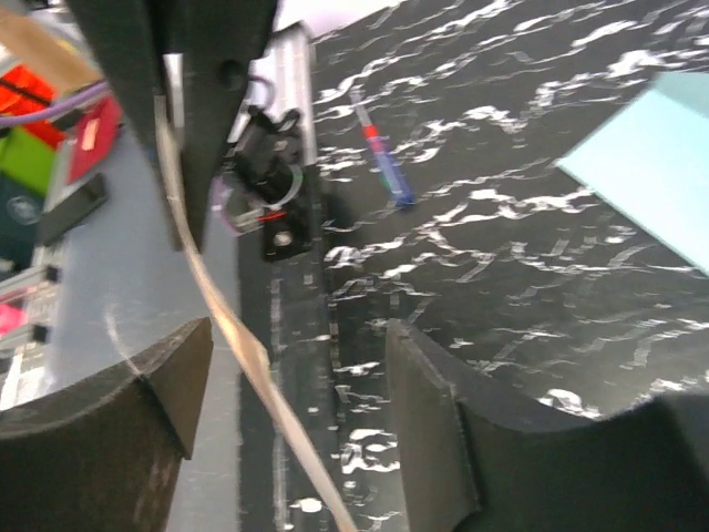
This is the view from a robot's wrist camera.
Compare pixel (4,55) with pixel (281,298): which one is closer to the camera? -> Pixel (281,298) is nearer.
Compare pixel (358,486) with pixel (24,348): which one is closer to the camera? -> Pixel (358,486) is nearer.
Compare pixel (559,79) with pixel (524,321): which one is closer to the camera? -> Pixel (524,321) is nearer.
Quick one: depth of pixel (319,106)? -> Its depth is about 67.0cm.
